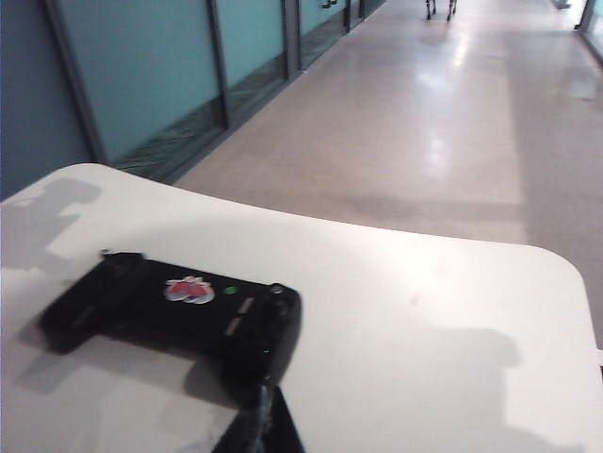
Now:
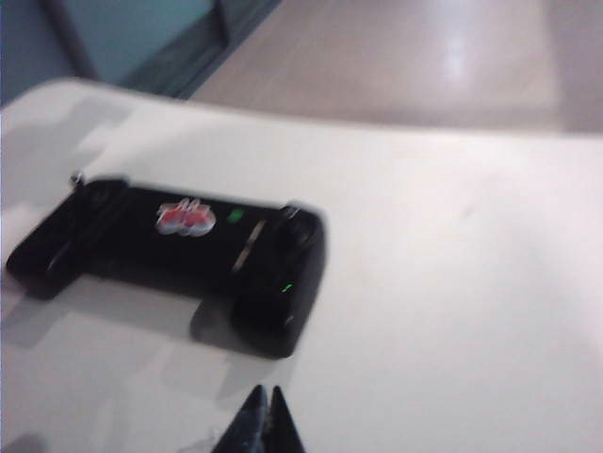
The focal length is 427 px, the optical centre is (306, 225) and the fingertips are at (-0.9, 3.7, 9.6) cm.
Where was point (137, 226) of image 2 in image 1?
[150, 294]
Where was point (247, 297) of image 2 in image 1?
[235, 356]
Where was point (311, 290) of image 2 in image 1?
[286, 355]
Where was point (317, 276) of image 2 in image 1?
[292, 344]
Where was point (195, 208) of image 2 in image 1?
[198, 284]
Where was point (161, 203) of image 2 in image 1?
[171, 279]
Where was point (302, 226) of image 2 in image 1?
[284, 302]
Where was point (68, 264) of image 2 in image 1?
[87, 324]
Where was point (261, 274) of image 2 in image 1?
[247, 339]
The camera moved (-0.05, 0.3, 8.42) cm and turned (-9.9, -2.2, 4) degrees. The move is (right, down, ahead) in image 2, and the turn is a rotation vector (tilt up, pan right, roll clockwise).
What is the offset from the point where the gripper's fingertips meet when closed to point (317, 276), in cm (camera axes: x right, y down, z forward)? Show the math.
In image 1: (292, 344)
Lens distortion: small
Without the rotation = (292, 344) rotated by (9.9, 2.2, -4) degrees = (314, 268)
Disparity in y = 268 − 276 = -8 px, too small to triangulate
Estimated depth ≈ 29.5 cm
Right of the camera = (x − centre x) × depth / focal length = (317 − 306) × 29.5 / 427 = 0.8 cm
Down from the camera = (y − centre y) × depth / focal length = (276 − 225) × 29.5 / 427 = 3.5 cm
Offset = (right, down, depth) − fingertips = (0.8, 3.5, 29.5) − (-0.9, 3.7, 9.6) = (1.7, -0.2, 19.9) cm
Would the fingertips close on that exact spot? no
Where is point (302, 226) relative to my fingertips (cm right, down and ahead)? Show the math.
In image 1: (284, 302)
Lens distortion: small
Without the rotation = (284, 302) rotated by (9.9, 2.2, -4) degrees = (303, 228)
Disparity in y = 228 − 226 = 2 px, too small to triangulate
Estimated depth ≈ 30.1 cm
Right of the camera = (x − centre x) × depth / focal length = (302 − 306) × 30.1 / 427 = -0.3 cm
Down from the camera = (y − centre y) × depth / focal length = (226 − 225) × 30.1 / 427 = 0.1 cm
Offset = (right, down, depth) − fingertips = (-0.3, 0.1, 30.1) − (-0.9, 3.7, 9.6) = (0.6, -3.6, 20.5) cm
Would the fingertips close on that exact spot? no
